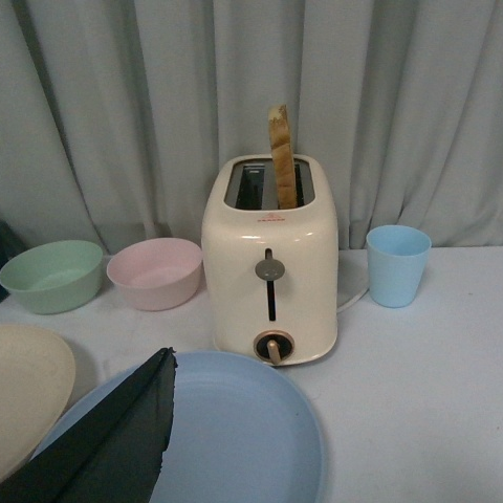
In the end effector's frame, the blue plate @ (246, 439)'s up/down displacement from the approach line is 25 centimeters down.
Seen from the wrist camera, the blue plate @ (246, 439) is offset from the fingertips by 5 centimeters left.
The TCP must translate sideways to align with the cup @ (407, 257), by 12 centimeters right.
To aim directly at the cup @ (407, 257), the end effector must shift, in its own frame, down.
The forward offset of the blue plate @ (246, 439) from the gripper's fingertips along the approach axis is 16 centimeters.
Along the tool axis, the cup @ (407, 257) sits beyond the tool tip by 33 centimeters.
